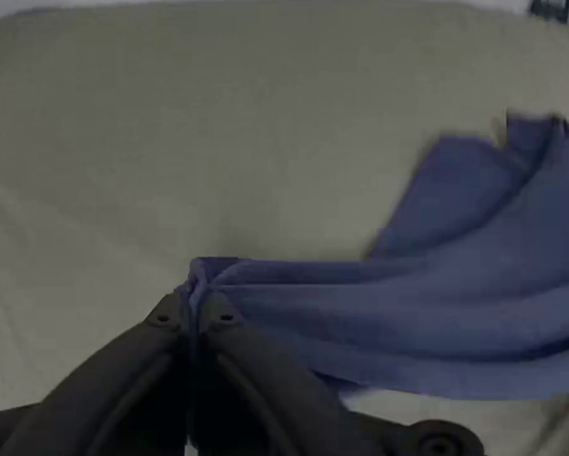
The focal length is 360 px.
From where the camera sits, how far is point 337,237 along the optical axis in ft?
1.054

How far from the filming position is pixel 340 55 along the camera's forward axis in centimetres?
53.1

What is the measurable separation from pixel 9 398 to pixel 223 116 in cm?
37.6

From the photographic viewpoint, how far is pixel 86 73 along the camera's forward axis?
0.478m

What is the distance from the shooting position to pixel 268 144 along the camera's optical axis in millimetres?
389

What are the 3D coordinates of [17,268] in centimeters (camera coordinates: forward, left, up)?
(27.1, 24.2, -5.1)

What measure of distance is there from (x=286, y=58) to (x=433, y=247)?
370mm

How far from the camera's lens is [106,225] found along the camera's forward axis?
31.1 centimetres

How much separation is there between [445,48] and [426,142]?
0.300 metres

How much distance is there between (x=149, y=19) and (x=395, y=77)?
1.730 ft

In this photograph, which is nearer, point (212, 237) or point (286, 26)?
point (212, 237)

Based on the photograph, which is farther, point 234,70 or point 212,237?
point 234,70

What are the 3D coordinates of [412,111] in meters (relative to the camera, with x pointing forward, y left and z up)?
(0.441, -0.174, 0.142)

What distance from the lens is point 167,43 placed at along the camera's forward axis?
1.802 ft

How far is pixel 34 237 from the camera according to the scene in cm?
29.3

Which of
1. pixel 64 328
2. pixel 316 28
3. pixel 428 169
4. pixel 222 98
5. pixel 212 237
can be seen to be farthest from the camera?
pixel 316 28

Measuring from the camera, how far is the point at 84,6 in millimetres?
752

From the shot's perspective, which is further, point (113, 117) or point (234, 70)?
point (234, 70)

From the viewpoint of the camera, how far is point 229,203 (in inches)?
13.27

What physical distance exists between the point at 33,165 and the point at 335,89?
0.408 metres

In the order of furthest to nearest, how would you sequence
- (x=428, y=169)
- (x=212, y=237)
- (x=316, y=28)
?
(x=316, y=28) > (x=428, y=169) > (x=212, y=237)

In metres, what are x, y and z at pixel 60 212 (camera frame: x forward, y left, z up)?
(0.313, 0.223, 0.008)

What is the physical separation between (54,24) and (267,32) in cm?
54.2
